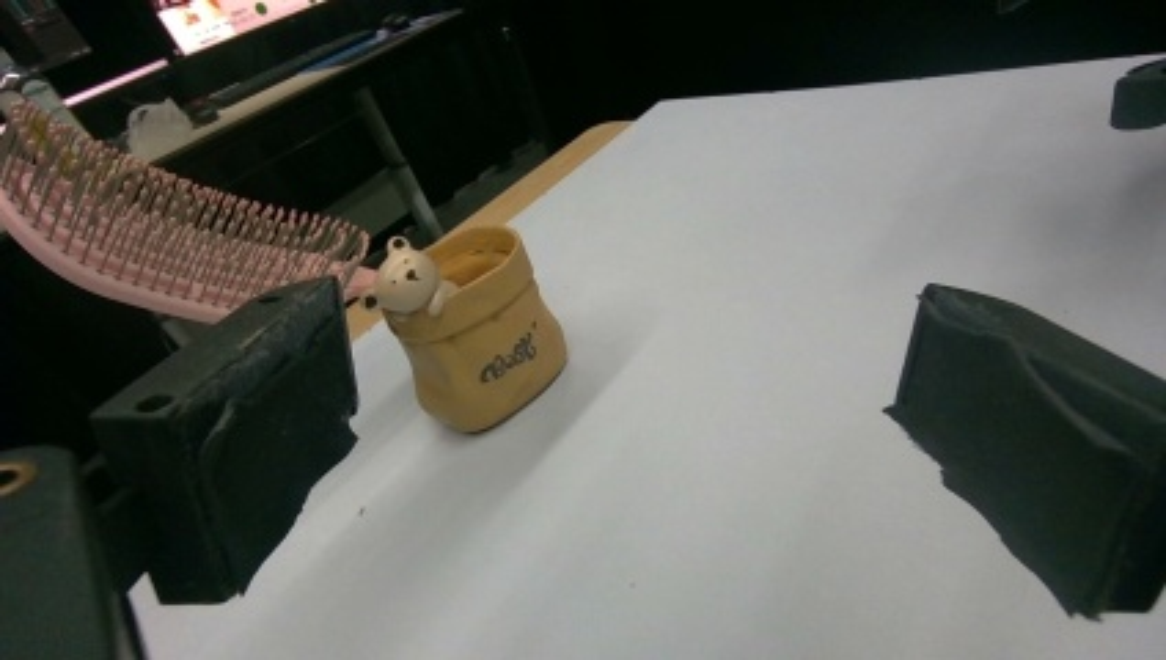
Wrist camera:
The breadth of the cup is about 3 in.
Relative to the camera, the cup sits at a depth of 11 in.
